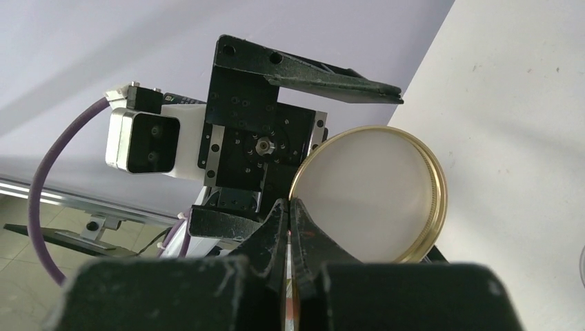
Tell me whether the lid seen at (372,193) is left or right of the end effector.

That's right.

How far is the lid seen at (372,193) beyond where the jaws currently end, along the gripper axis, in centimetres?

1.0 cm from the fingertips.

